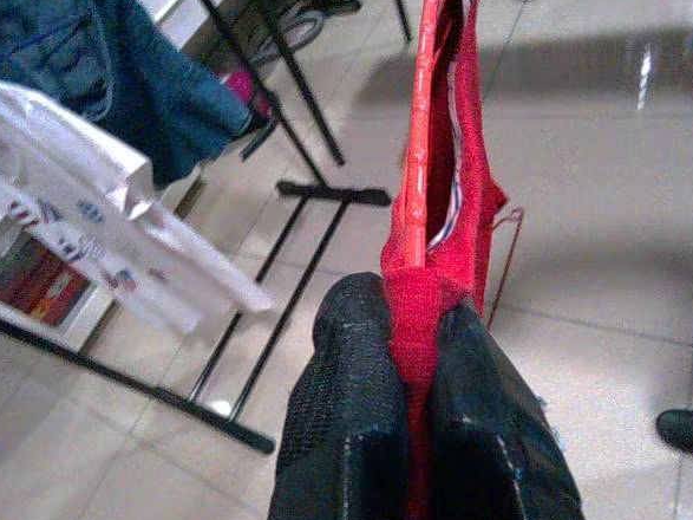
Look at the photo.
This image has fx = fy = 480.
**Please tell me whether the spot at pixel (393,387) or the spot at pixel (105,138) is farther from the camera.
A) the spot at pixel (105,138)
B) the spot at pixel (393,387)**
A

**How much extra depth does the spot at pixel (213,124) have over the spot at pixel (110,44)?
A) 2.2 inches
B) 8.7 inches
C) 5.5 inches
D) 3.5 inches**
C

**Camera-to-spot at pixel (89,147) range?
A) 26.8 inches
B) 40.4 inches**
A

